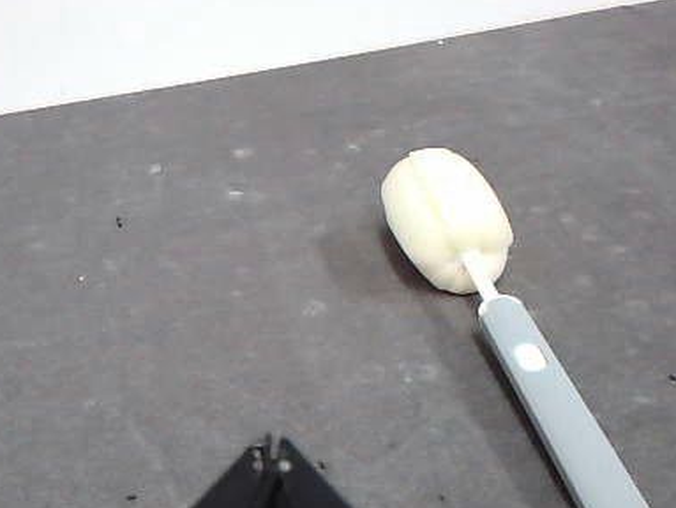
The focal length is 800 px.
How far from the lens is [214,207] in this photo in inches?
20.16

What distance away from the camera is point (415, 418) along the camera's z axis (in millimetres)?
321

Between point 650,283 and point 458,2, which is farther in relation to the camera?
point 458,2

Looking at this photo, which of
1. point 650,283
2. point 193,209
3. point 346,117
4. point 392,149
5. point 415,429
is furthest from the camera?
point 346,117

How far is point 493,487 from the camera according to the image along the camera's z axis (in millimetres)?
286

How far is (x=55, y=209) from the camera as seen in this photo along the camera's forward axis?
52.9cm

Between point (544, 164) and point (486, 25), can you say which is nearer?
point (544, 164)

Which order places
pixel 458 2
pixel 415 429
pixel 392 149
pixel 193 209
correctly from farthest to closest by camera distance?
pixel 458 2 > pixel 392 149 > pixel 193 209 > pixel 415 429

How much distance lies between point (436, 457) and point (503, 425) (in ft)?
0.104

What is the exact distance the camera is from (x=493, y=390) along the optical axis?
0.334 metres

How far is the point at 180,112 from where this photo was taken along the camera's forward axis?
26.78 inches

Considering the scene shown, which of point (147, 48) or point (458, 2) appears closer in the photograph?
point (147, 48)

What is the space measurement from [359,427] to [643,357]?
4.93 inches

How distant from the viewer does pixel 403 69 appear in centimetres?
72.7

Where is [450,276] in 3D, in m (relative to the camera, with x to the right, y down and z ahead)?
(0.054, 0.011, 0.390)

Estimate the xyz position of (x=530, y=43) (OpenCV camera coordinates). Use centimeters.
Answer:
(17.2, -18.9, 75.6)

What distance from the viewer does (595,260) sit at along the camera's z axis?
420 mm

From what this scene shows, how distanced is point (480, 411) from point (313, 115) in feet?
1.234

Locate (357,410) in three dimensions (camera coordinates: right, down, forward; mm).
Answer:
(8, 64, 328)

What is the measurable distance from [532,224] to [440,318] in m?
0.105

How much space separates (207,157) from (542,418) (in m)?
0.362

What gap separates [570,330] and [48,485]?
23.3 cm

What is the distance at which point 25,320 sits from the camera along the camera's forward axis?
408mm
